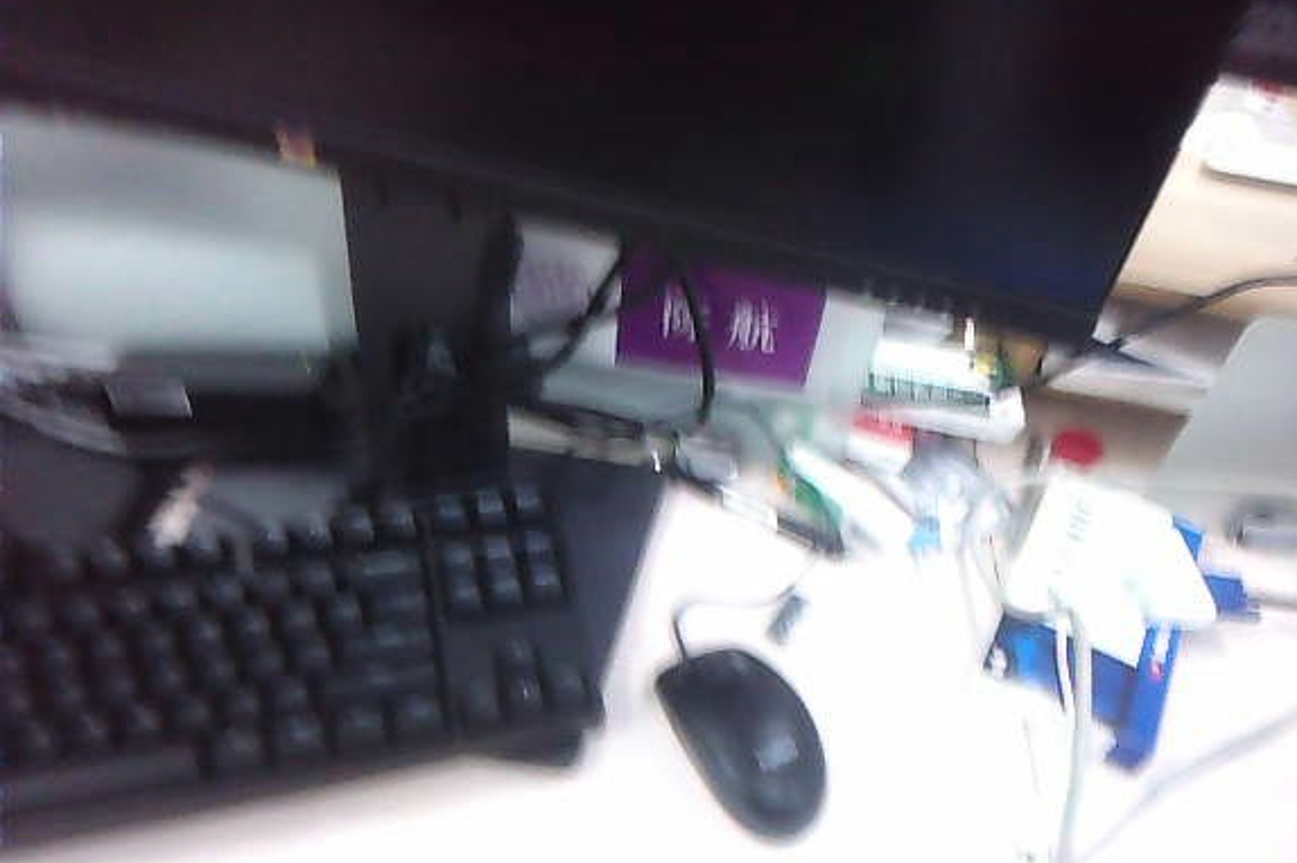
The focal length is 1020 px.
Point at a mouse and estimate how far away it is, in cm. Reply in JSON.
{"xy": [746, 739], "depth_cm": 48.2}
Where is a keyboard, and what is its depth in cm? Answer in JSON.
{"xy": [272, 638], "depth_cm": 46.6}
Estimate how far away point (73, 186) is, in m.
0.543
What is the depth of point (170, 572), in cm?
47.7
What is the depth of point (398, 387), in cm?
51.9
